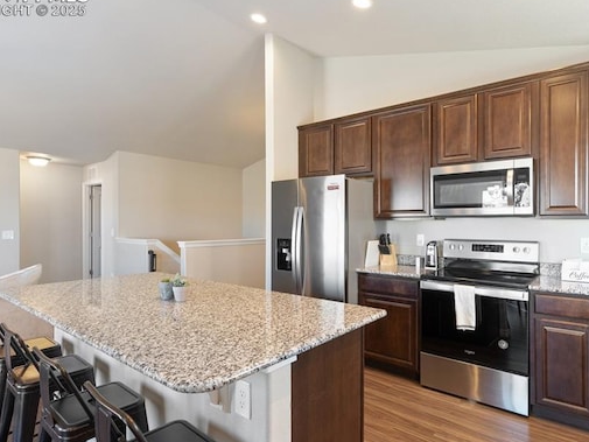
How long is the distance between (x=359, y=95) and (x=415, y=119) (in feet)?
3.32

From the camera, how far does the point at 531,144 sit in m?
2.61

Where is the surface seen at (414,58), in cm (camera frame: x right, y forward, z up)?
(120, 363, 161)

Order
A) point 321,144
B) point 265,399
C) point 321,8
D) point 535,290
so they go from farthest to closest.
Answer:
point 321,144
point 321,8
point 535,290
point 265,399

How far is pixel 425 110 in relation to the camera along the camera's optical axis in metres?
3.17

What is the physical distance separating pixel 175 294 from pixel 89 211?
20.1 feet

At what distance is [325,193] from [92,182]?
532 centimetres

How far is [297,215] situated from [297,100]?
1.38 m

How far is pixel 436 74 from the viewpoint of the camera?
3.50 m

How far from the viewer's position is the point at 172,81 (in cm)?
449

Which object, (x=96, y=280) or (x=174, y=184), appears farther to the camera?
(x=174, y=184)

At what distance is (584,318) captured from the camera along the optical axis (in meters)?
2.18

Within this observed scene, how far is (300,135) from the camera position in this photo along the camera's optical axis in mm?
4053

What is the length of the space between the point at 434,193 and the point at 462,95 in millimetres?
816

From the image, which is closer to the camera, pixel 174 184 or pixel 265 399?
pixel 265 399

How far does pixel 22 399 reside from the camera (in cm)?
166

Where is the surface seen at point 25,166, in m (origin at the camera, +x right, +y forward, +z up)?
(-4.64, 6.74, 0.95)

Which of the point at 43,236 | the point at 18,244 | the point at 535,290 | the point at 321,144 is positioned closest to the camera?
the point at 535,290

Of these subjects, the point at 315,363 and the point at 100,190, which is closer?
the point at 315,363

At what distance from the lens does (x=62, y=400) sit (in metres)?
1.56

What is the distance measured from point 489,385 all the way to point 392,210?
1.58 metres

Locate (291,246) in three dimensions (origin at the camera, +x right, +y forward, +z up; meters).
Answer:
(-0.02, 3.51, -0.24)

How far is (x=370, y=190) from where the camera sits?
136 inches
